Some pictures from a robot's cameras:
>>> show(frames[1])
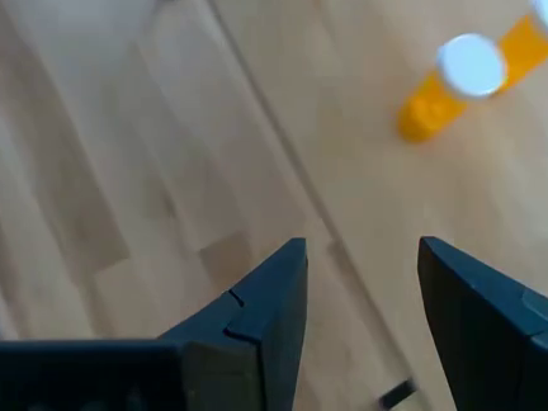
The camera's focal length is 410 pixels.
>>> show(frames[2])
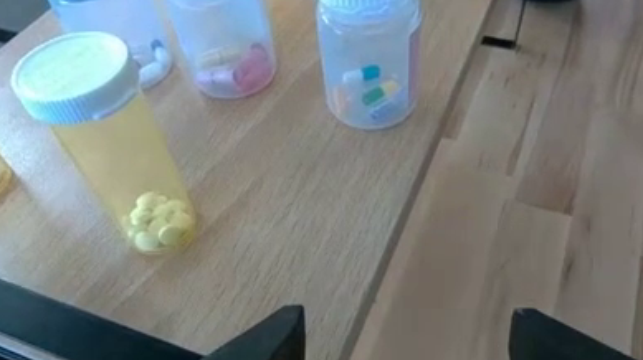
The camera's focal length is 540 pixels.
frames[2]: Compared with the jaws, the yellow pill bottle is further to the left in the image.
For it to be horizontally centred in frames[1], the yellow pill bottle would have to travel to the left.
